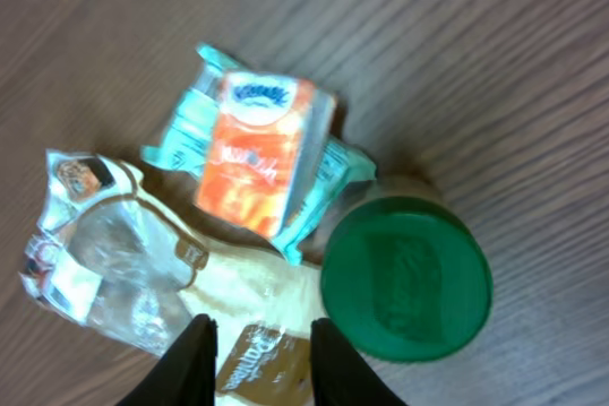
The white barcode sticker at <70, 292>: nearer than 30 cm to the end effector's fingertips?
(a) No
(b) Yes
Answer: (b) Yes
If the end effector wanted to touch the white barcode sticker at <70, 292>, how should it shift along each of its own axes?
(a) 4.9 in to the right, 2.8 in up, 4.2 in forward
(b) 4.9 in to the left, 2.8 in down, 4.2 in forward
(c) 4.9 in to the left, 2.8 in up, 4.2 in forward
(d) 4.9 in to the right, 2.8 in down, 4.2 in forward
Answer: (b) 4.9 in to the left, 2.8 in down, 4.2 in forward
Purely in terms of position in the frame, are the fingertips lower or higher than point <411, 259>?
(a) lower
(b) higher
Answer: (a) lower
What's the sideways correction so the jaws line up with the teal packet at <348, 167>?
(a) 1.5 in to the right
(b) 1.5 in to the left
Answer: (a) 1.5 in to the right
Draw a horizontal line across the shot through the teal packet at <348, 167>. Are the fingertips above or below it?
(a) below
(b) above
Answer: (a) below
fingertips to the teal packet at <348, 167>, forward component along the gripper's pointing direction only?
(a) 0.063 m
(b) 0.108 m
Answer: (b) 0.108 m
